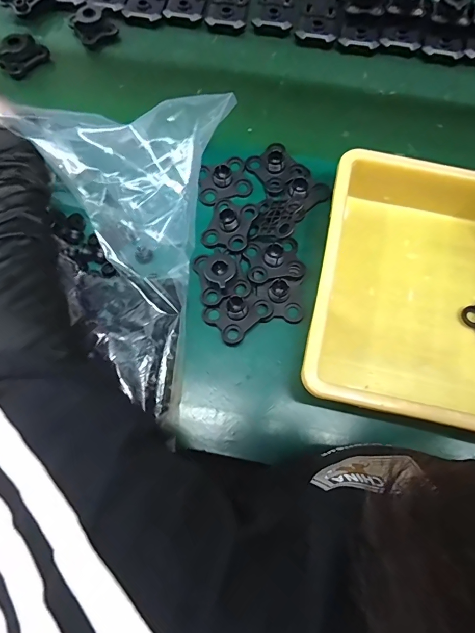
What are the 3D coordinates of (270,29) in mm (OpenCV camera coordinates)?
(44, -385, 527)

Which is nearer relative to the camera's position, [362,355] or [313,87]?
[362,355]

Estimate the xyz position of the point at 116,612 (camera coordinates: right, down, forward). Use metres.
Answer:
(-0.039, 0.094, 0.125)

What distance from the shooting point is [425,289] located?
0.410 metres

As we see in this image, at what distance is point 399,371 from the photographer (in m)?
0.384

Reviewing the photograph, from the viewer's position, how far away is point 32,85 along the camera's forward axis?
50.5 centimetres

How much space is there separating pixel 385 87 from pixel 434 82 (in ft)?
0.222

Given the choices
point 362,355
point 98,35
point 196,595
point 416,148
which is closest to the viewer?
point 196,595

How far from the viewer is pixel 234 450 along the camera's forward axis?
14.31 inches

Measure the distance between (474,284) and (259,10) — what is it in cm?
45.8

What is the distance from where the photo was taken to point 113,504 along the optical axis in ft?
0.540

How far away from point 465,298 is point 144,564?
392mm

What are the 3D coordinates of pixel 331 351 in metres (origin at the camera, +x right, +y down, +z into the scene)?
(0.091, 0.034, 0.380)

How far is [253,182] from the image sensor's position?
446mm

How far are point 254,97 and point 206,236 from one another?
0.658ft

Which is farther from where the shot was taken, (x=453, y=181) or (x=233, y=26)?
(x=233, y=26)

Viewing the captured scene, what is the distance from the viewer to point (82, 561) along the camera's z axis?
0.465ft

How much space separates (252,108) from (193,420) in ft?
1.234

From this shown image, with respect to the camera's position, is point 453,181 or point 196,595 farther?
point 453,181

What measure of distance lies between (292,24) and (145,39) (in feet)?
0.654

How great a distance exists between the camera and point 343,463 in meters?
0.240

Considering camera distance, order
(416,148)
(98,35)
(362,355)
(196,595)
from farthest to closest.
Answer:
(98,35) → (416,148) → (362,355) → (196,595)

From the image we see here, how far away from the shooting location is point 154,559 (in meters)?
0.144
